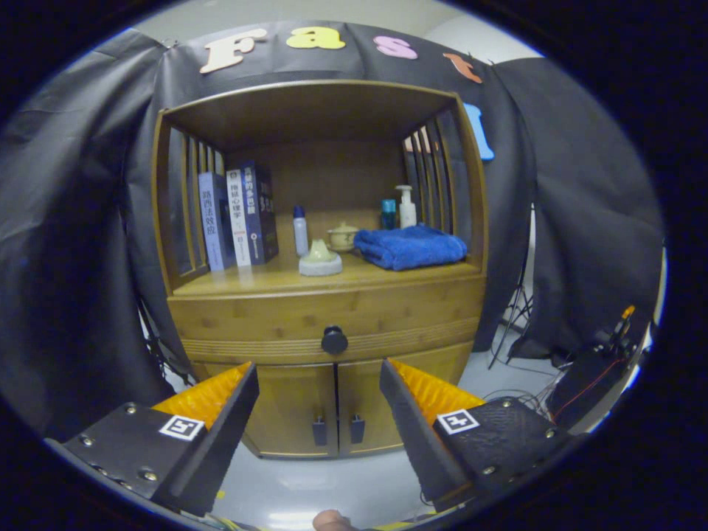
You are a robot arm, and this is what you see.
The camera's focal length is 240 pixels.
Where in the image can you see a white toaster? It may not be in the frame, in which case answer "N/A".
N/A
Where in the image can you see a blue towel? It may not be in the frame, in which case answer "N/A".
<410, 246>
Point to a wooden cabinet, then give the depth in inches. It may not be in the frame, in which case answer "N/A".
<324, 310>, 13.5in
Give the depth of the drawer knob relative to the camera. It may not be in the frame, in which case answer "N/A".
12.5in.
How far does the camera sit from the surface at <316, 337>?
13.9in.
